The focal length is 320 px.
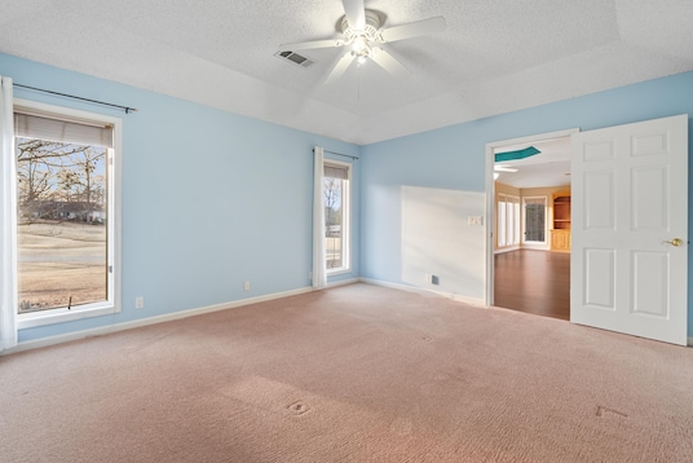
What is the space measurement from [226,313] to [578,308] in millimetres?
3992

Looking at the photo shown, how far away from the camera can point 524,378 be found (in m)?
2.50

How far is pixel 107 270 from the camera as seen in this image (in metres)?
3.26

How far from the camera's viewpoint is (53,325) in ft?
9.39

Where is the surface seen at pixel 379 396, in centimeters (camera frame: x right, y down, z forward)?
(21, 108, 220)

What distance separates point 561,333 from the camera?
347cm

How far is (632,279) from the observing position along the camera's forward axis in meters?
3.40

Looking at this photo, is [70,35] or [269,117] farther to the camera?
[269,117]

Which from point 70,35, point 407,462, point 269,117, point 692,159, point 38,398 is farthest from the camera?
point 269,117

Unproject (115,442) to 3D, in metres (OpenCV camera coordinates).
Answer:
(-1.20, 1.09, 1.66)

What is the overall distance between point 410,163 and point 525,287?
9.53 ft

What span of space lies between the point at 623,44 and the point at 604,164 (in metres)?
1.13

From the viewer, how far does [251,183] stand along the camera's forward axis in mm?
4330

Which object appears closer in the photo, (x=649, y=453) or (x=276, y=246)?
(x=649, y=453)

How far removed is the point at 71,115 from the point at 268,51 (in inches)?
77.8

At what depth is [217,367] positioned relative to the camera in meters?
2.52

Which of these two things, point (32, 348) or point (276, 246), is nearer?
point (32, 348)

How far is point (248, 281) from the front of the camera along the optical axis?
4.37 meters

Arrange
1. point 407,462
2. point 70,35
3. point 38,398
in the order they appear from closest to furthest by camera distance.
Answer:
point 407,462
point 38,398
point 70,35

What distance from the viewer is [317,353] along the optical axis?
9.32ft

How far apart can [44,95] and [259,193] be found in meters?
2.38

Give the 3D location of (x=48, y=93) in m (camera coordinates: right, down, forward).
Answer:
(-2.72, -1.26, 2.73)

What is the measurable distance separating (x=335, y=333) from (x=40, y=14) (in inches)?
144
